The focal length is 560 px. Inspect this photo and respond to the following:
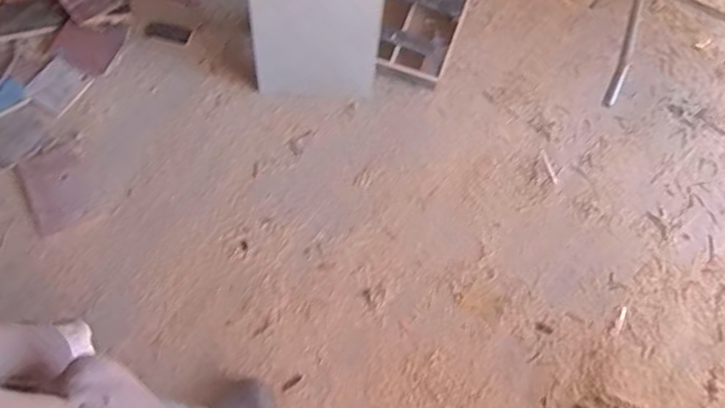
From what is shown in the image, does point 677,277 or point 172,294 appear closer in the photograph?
point 172,294

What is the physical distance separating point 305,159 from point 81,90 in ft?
2.384

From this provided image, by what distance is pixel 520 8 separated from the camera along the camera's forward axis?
2065 millimetres

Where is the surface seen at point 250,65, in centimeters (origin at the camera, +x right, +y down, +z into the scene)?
(-36.8, -45.5, 183.8)

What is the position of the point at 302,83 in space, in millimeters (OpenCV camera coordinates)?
(-193, -394, 1825)

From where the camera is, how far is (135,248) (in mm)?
1616

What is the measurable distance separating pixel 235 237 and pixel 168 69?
613mm

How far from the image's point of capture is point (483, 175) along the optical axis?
5.942 feet

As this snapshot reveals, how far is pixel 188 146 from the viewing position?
173.6 centimetres

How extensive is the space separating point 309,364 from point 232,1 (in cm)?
119.1

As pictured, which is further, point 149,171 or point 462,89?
point 462,89

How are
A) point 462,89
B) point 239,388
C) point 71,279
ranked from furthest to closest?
point 462,89 → point 71,279 → point 239,388

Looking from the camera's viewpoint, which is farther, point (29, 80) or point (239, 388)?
point (29, 80)

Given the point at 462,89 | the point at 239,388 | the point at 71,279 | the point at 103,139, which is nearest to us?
the point at 239,388

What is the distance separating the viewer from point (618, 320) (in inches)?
66.81

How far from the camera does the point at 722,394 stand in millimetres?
1651

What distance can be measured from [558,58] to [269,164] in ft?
3.610

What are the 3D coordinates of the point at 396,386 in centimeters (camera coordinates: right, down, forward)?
(9.4, 49.6, 155.7)

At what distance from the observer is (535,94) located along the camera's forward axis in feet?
6.379

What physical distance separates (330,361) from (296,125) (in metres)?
0.739

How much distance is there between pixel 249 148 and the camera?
177.0 cm

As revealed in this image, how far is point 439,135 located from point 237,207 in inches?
27.07

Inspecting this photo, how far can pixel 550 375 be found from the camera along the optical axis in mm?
1615
